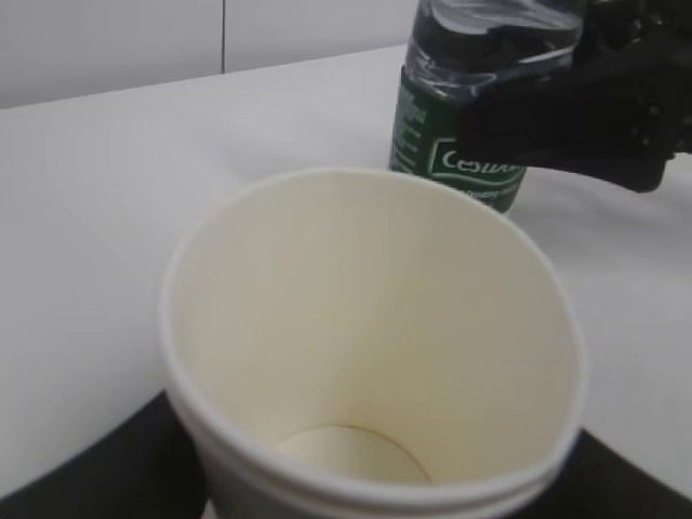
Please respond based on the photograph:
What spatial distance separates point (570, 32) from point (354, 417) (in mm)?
161

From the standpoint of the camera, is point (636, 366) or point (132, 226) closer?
point (636, 366)

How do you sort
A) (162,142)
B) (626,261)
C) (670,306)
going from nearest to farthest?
(670,306)
(626,261)
(162,142)

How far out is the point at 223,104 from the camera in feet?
1.27

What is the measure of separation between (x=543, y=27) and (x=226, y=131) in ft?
0.69

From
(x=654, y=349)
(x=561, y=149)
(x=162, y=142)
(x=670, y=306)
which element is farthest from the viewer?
(x=162, y=142)

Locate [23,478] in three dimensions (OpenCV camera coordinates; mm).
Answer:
(-87, 64, 144)

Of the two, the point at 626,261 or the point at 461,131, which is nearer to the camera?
the point at 461,131

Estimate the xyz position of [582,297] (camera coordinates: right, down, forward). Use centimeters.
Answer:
(11.2, 2.7, 25.5)

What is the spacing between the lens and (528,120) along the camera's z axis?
206mm

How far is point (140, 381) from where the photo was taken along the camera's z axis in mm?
176

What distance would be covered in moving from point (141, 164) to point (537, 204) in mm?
234

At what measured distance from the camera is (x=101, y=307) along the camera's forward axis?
201 millimetres

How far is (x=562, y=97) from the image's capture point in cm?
19.9

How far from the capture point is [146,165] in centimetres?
29.3

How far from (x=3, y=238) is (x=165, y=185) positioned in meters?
0.08

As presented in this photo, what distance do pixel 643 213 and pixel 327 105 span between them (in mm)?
236

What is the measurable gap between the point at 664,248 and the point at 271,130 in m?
0.25

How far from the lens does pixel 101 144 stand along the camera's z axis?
30.6cm

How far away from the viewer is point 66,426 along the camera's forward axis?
15.9 centimetres

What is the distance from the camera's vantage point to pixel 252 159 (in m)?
0.32

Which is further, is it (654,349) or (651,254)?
(651,254)

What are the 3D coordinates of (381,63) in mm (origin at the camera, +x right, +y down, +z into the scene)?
(36, -181, 542)
